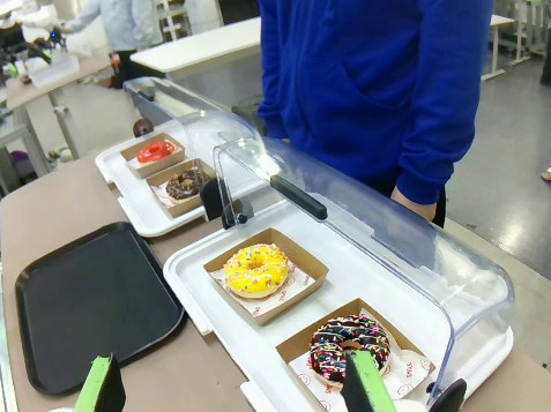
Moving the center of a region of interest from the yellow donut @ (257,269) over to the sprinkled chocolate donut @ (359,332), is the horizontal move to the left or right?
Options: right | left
right

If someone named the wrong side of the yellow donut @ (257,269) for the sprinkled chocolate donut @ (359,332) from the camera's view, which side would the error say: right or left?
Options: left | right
left

